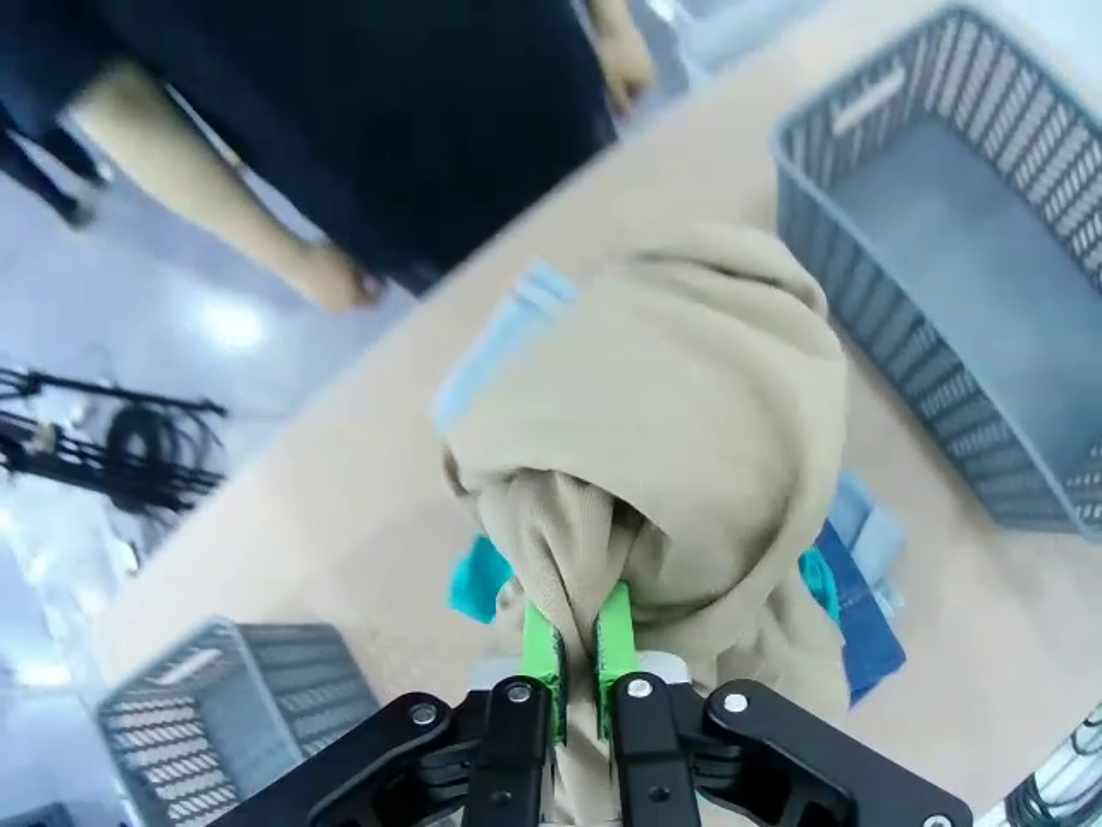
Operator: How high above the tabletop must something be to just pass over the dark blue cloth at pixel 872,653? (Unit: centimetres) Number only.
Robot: 6.2
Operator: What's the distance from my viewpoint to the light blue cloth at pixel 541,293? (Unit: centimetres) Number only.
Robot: 40.5
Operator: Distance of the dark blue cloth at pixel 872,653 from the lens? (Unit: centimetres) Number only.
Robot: 31.7
